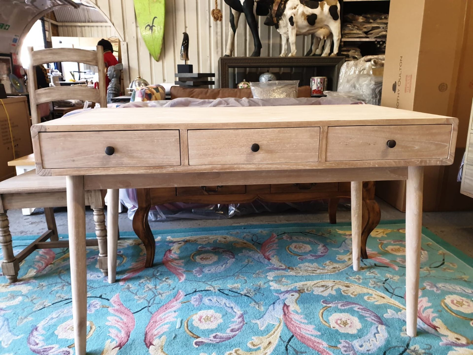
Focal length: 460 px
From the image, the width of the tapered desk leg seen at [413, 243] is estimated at 5 centimeters.
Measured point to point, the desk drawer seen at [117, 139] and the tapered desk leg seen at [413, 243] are 100 centimeters apart.
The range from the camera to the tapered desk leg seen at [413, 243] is 151 centimeters.
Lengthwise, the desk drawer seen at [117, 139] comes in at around 40 centimeters.
